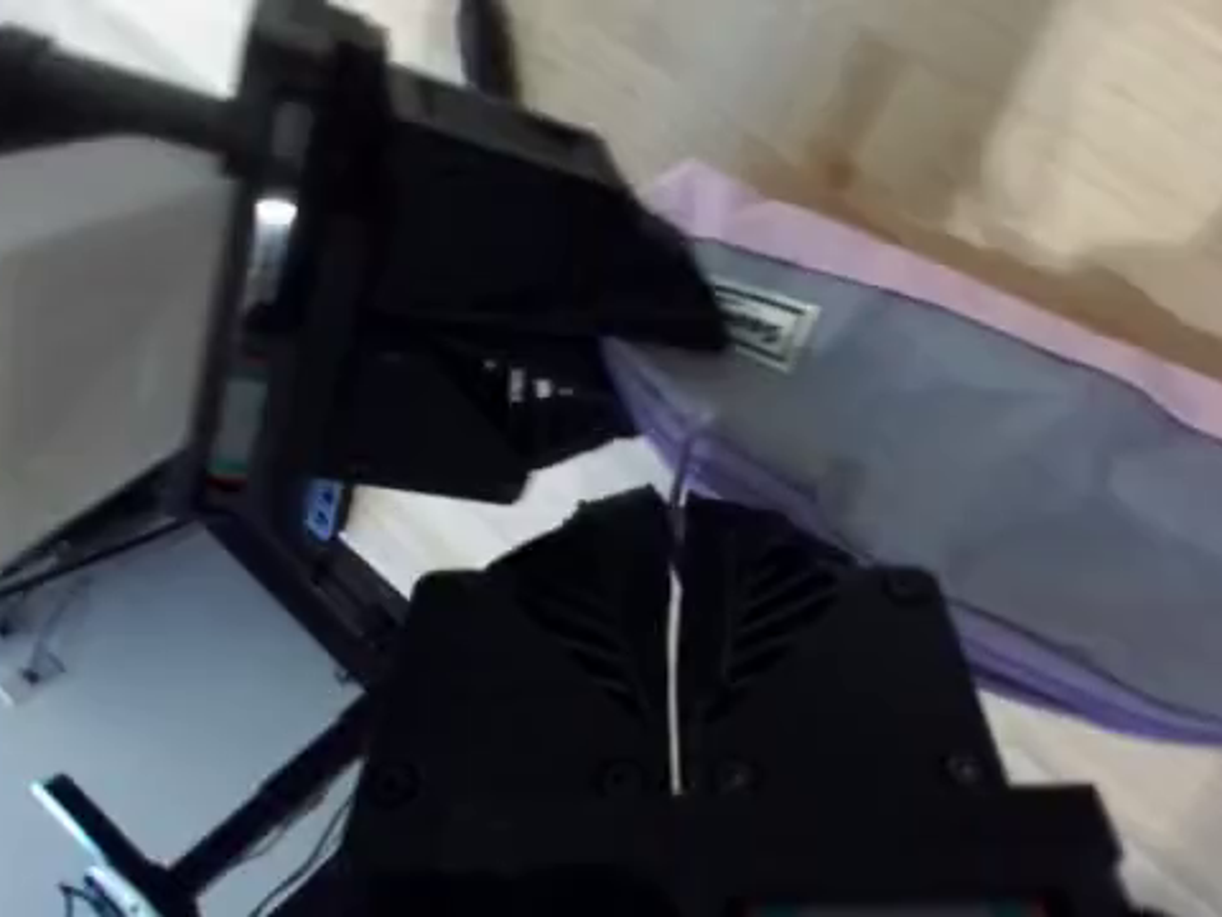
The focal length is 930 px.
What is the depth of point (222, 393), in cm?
17.9
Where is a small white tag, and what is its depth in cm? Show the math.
Position in the image: (770, 322)
Edge pixels: (749, 356), (767, 295)
Size in pixels = √((767 - 749)² + (356 - 295)²) = 64 px
Physical size ≈ 1.8 cm
Distance from the camera = focal length × physical size / size in pixels = 930 × 1.8 / 64 = 26.2 cm
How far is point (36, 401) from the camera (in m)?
0.13
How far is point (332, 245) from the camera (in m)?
0.17
